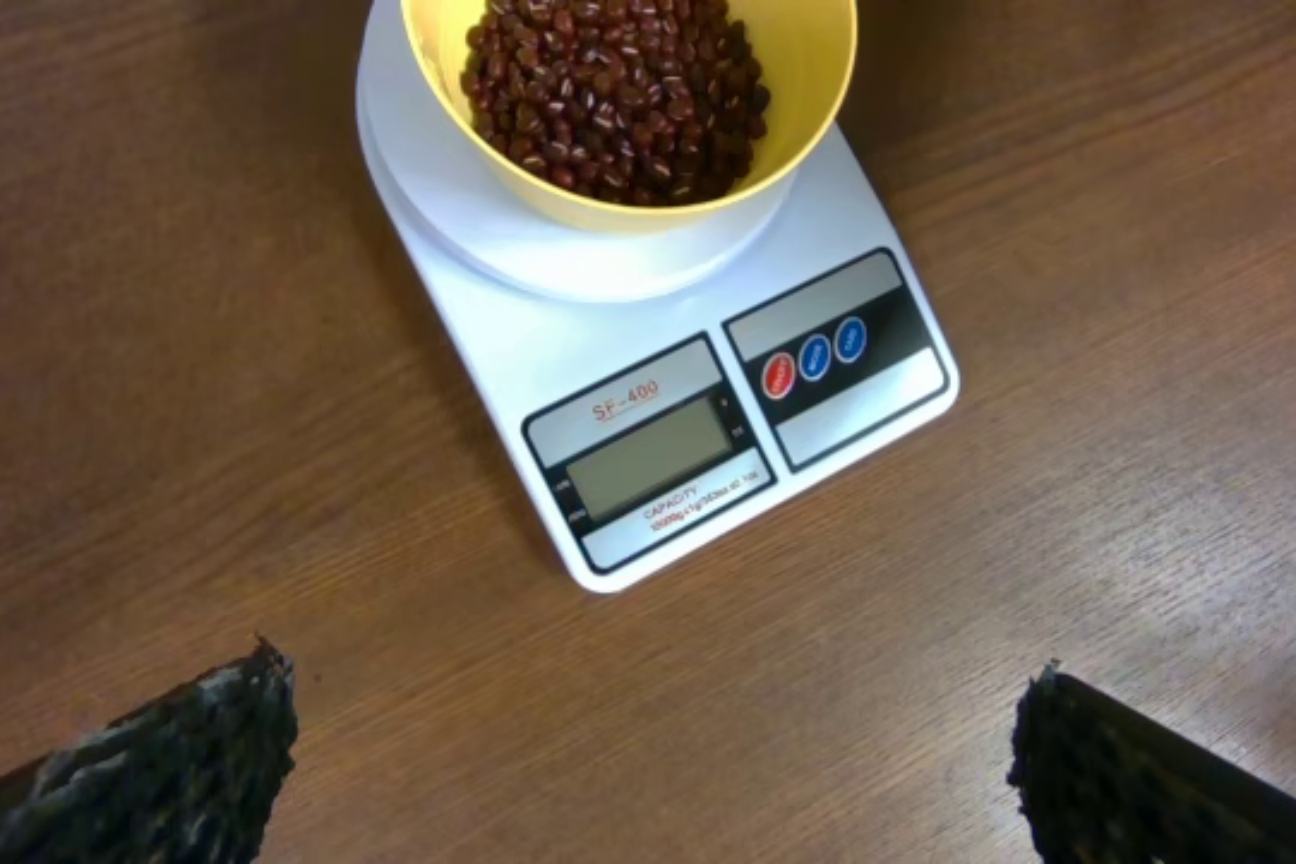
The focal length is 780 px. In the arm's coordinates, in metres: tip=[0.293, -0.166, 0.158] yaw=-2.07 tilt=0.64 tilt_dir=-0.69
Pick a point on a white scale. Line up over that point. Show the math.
White scale: at (685, 399)
Spot straight below the gripper: (594, 619)
Offset right in the image ≈ 0.026 m
Offset up in the image ≈ 0.071 m
Image right, in the arm's axes = (cos(yaw), sin(yaw)) = (cos(-2.07), sin(-2.07)) = (-0.479, -0.878)
Image up, in the arm's axes = (-sin(yaw), cos(yaw)) = (0.878, -0.479)
Move = offset right × image right + offset up × image up = 0.026 × (-0.479, -0.878) + 0.071 × (0.878, -0.479) = (0.050, -0.057) m
Target = tip + move = (0.293, -0.166) + (0.050, -0.057) = (0.343, -0.223) m
Length of the move = √(0.050² + (-0.057)²) = 0.076 m
Already lined up (within 0.02 m)? 0.076 ≥ 0.02, so no
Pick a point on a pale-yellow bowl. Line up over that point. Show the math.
Pale-yellow bowl: at (802, 80)
Spot straight below the gripper: (594, 619)
Offset right in the image ≈ 0.054 m
Offset up in the image ≈ 0.159 m
Image right, in the arm's axes = (cos(yaw), sin(yaw)) = (cos(-2.07), sin(-2.07)) = (-0.479, -0.878)
Image up, in the arm's axes = (-sin(yaw), cos(yaw)) = (0.878, -0.479)
Move = offset right × image right + offset up × image up = 0.054 × (-0.479, -0.878) + 0.159 × (0.878, -0.479) = (0.114, -0.124) m
Target = tip + move = (0.293, -0.166) + (0.114, -0.124) = (0.407, -0.290) m
Length of the move = √(0.114² + (-0.124)²) = 0.168 m
Already lined up (within 0.02 m)? 0.168 ≥ 0.02, so no
